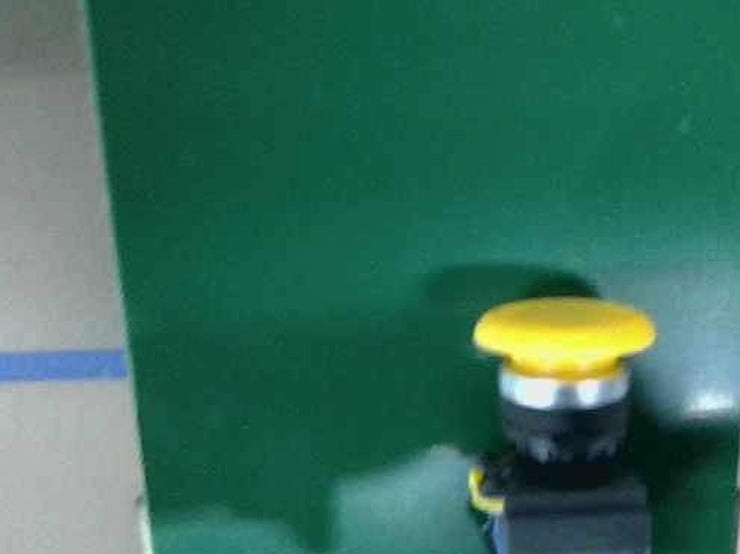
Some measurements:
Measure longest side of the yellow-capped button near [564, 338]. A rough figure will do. 4 cm.
